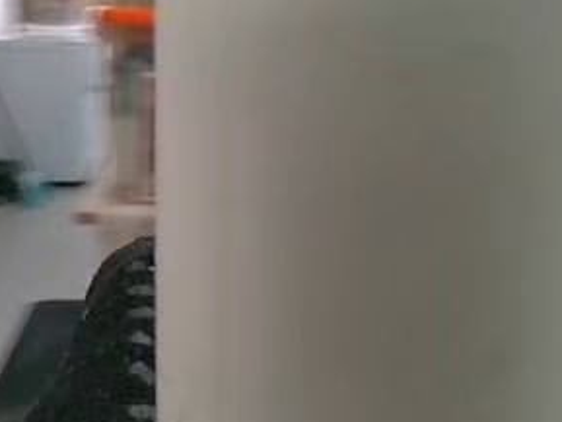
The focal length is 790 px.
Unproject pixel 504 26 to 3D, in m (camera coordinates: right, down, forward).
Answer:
(0.015, -0.012, 0.051)

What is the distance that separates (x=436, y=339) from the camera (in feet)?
0.187

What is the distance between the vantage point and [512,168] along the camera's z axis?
5.4cm

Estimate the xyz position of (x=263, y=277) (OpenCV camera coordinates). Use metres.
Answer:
(-0.001, 0.005, 0.057)

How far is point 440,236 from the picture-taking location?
55 mm

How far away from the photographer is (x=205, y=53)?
0.055 m

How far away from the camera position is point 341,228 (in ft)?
0.181

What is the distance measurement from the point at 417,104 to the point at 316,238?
0.012 m

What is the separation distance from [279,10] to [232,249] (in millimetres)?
17

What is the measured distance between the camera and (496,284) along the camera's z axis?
0.185ft

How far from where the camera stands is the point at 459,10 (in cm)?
5.1

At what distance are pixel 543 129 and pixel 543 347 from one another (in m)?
0.016

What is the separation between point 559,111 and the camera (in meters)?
0.054

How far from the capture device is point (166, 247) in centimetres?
6.3

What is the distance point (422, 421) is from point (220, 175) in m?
0.024

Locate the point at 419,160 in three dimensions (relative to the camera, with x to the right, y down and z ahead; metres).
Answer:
(0.009, -0.003, 0.054)
